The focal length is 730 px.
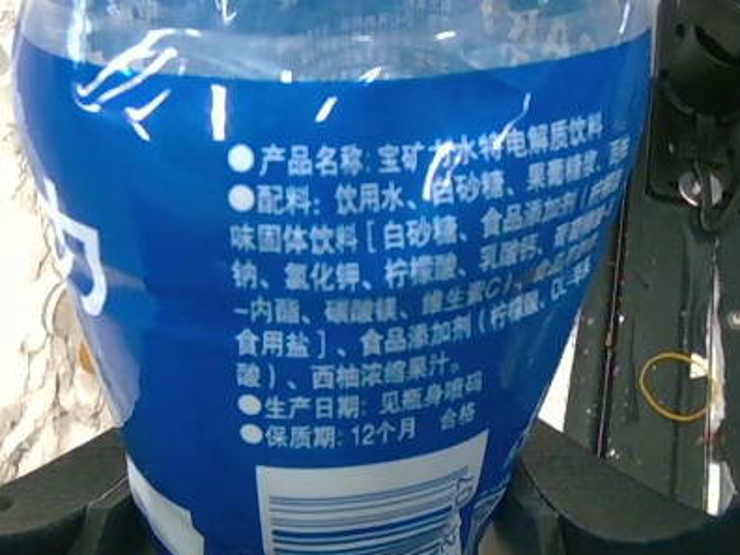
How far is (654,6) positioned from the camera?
1.946 ft

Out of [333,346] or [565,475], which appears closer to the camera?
[333,346]

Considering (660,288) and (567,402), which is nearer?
(567,402)

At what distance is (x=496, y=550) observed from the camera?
0.282ft

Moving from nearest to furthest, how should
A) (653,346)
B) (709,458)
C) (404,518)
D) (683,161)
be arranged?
1. (404,518)
2. (709,458)
3. (653,346)
4. (683,161)

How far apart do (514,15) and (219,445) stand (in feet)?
0.149

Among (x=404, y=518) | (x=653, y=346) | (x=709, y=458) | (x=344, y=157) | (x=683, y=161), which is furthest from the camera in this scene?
(x=683, y=161)

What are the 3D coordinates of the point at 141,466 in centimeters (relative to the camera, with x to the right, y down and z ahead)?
(-2.4, 2.0, 7.7)

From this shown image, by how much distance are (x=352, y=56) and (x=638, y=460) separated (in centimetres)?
42.9

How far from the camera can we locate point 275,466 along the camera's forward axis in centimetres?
6.6

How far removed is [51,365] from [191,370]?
0.426 meters

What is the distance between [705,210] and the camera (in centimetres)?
50.2

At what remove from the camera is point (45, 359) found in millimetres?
448

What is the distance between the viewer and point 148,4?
0.191 feet

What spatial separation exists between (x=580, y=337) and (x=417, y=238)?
0.434 metres

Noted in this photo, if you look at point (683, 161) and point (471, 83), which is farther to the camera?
point (683, 161)

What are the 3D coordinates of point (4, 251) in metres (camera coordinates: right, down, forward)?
(-0.239, -0.017, 0.479)

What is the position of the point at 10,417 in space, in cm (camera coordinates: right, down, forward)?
(-21.2, 8.3, 43.2)

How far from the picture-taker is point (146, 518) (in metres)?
0.082

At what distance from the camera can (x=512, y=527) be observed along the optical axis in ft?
0.252

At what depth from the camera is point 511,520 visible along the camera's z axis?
7.8 centimetres

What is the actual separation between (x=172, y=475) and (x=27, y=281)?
1.463ft

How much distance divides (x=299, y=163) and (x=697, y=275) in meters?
0.488
